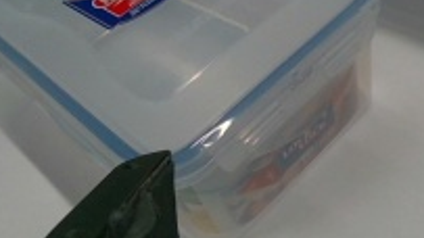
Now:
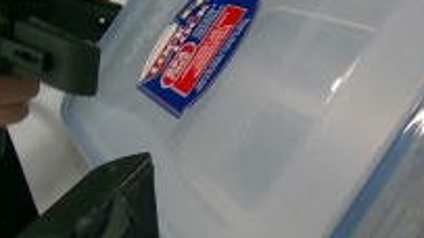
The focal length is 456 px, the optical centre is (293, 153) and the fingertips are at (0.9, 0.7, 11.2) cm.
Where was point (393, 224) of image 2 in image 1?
[273, 109]
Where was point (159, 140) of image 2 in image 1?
[85, 43]
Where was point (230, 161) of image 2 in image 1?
[149, 67]
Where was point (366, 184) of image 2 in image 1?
[261, 83]
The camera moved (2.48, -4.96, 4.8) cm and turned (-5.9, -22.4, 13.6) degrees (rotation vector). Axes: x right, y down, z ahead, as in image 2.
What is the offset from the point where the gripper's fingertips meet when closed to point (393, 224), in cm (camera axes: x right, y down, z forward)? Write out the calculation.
Match in image 1: (273, 109)
Lens distortion: small
Corrected for the turn = (273, 109) rotated by (5.9, 22.4, -13.6) degrees = (441, 41)
Shift in y = 41 - 224 = -183 px
Pixels from centre = 41 - 153 = -112 px
Depth = (focal length * move down - pixels from centre * move ahead) / shift = (456 * (-4.96) - (-112) * 4.8) / (-183) = (-2261.76 - (-537.6)) / (-183) = -1724.16 / (-183) = 9.4 cm
Right of the camera = (x - centre x) * depth / focal length = (393 - 293) * 9.4 / 456 = 2.1 cm
Down from the camera = (y - centre y) * depth / focal length = (224 - 153) * 9.4 / 456 = 1.5 cm
Offset = (right, down, depth) - fingertips = (2.1, 1.5, 9.4) - (0.9, 0.7, 11.2) = (1.2, 0.8, -1.8) cm
If I closed now, would that point be between the fingertips? yes
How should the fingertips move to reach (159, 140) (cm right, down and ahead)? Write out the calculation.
Match in image 1: (85, 43)
Lens distortion: small
Corrected for the turn = (85, 43) rotated by (5.9, 22.4, -13.6) degrees = (249, 34)
Shift in y = 34 - 140 = -106 px
Pixels from centre = 34 - 153 = -119 px
Depth = (focal length * move down - pixels from centre * move ahead) / shift = (456 * (-4.96) - (-119) * 4.8) / (-106) = (-2261.76 - (-571.2)) / (-106) = -1690.56 / (-106) = 15.9 cm
Right of the camera = (x - centre x) * depth / focal length = (159 - 293) * 15.9 / 456 = -4.7 cm
Down from the camera = (y - centre y) * depth / focal length = (140 - 153) * 15.9 / 456 = -0.5 cm
Offset = (right, down, depth) - fingertips = (-4.7, -0.5, 15.9) - (0.9, 0.7, 11.2) = (-5.6, -1.2, 4.7) cm
If I closed now, would that point be between the fingertips? no
